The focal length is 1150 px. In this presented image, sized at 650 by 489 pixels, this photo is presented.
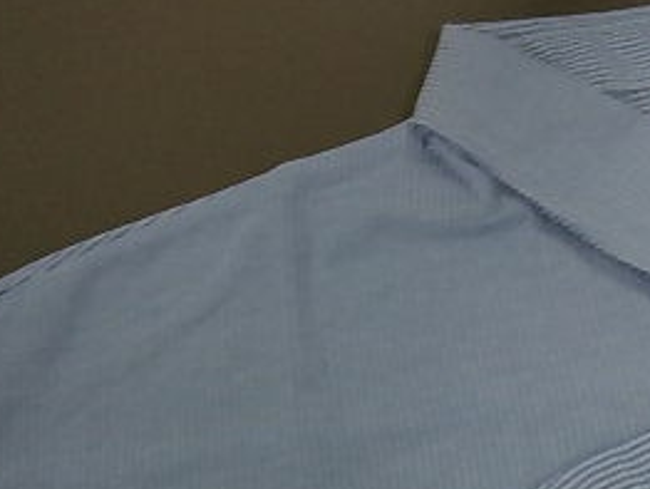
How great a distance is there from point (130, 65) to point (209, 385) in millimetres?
130

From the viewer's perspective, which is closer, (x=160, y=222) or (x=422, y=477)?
(x=422, y=477)

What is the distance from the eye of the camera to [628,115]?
0.372m

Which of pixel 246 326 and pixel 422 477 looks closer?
pixel 422 477

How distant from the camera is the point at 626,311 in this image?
1.107 ft

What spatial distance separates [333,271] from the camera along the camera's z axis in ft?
1.180

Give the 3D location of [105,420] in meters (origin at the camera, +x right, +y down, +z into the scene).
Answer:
(-0.064, 0.052, 0.344)

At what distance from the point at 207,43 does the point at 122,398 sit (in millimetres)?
136

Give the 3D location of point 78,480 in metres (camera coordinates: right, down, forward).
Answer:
(-0.070, 0.068, 0.335)

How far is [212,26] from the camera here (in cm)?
42.2

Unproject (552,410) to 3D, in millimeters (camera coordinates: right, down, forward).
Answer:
(65, 48, 324)

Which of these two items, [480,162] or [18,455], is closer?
[18,455]

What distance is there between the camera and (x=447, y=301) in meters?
0.348

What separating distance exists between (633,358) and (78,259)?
175 mm

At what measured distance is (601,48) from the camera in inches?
15.37

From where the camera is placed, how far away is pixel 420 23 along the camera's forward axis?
0.409 metres

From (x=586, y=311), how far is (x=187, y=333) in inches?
4.77

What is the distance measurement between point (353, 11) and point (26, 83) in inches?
4.54

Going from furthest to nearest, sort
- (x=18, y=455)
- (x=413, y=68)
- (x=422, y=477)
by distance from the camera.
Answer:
(x=413, y=68), (x=18, y=455), (x=422, y=477)

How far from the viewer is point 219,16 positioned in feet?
1.389

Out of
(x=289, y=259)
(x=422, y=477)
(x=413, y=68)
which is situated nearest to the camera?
(x=422, y=477)

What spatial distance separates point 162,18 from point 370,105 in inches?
3.37

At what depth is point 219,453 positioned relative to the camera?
0.333m
